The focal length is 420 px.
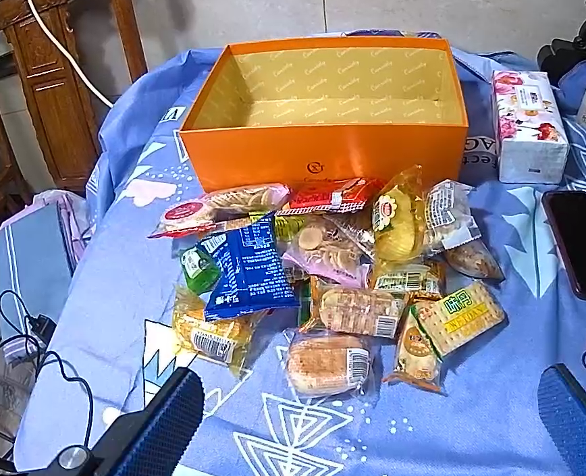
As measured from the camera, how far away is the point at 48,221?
2.662ft

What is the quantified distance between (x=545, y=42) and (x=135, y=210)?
737mm

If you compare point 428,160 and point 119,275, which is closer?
point 428,160

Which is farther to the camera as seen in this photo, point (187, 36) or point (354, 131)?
point (187, 36)

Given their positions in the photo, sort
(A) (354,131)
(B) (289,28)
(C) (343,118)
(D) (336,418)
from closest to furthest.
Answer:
(D) (336,418) < (A) (354,131) < (C) (343,118) < (B) (289,28)

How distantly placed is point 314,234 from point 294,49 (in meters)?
0.318

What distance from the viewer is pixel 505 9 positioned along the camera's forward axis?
0.562 meters

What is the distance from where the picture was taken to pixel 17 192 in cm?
98.3

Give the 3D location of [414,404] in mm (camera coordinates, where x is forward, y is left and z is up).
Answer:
(360, -110, -158)

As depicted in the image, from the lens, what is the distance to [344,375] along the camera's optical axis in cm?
35.6

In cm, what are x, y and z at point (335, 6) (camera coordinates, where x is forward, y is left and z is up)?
(66.2, -6.0, 41.5)

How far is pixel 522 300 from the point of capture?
398mm

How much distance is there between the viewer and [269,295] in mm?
399

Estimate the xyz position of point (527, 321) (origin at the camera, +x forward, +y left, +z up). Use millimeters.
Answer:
(383, -245, -88)

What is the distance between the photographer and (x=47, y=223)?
31.90 inches

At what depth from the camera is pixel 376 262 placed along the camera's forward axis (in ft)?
1.346

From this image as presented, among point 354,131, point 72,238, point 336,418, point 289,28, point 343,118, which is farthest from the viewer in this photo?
point 72,238

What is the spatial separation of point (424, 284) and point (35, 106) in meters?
0.919

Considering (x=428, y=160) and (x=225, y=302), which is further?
(x=428, y=160)

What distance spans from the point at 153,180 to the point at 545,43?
2.309 feet

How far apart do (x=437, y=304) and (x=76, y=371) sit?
422 millimetres

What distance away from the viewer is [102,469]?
0.072 meters

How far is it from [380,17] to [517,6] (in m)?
0.243
